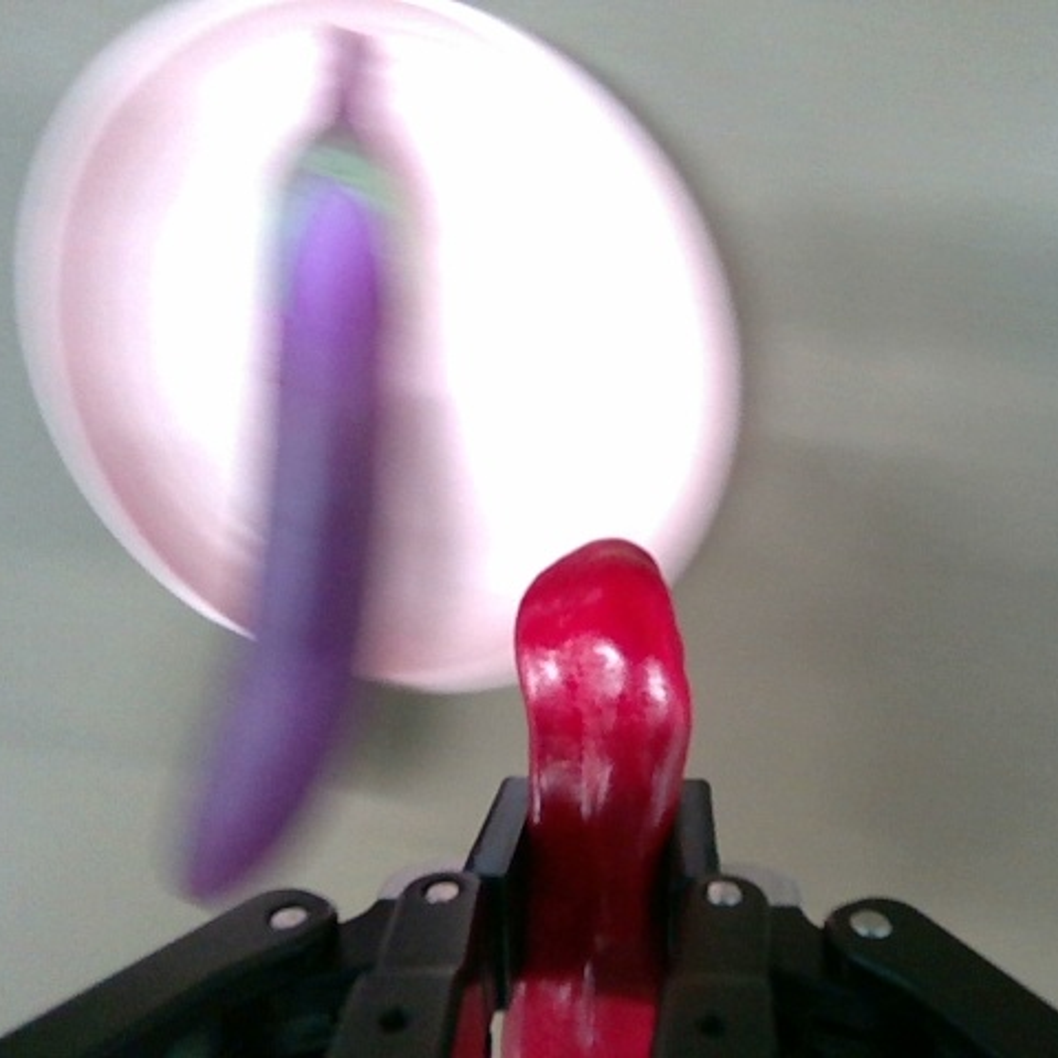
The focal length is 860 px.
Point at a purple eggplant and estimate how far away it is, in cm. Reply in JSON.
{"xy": [296, 576], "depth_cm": 22.2}
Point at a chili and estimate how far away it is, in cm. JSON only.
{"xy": [598, 706], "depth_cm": 12.6}
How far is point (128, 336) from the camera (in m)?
0.254
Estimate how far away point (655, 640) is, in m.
0.128
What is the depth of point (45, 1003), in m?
0.386
